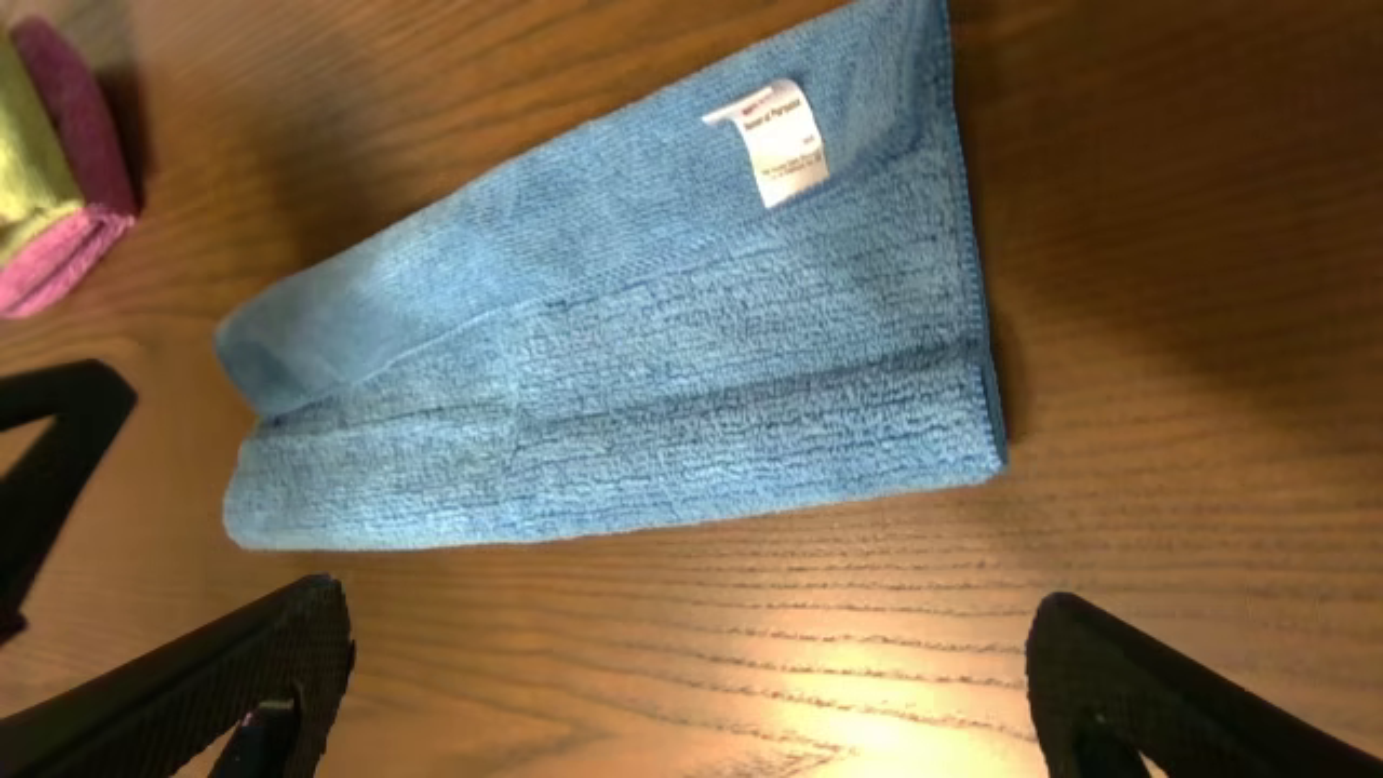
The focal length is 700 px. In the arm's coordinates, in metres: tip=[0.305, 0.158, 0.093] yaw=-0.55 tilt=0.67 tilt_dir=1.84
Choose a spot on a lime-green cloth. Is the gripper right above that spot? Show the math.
Lime-green cloth: pixel (39, 195)
Going straight down, the gripper lands at: (883, 522)
Error right in the picture ≈ -0.398 m
Error up in the picture ≈ 0.127 m
Picture right, in the arm's axes = (cos(yaw), sin(yaw)) = (cos(-0.55), sin(-0.55)) = (0.853, -0.523)
Picture up, in the arm's axes = (-sin(yaw), cos(yaw)) = (0.523, 0.853)
Move = error right * picture right + error up * picture up = -0.398 * (0.853, -0.523) + 0.127 * (0.523, 0.853) = (-0.273, 0.316) m
New position = tip + move = (0.305, 0.158) + (-0.273, 0.316) = (0.032, 0.474) m
Length of the move = sqrt((-0.273)^2 + 0.316^2) = 0.418 m
Lined up (within 0.02 m)? 0.418 >= 0.02, so no
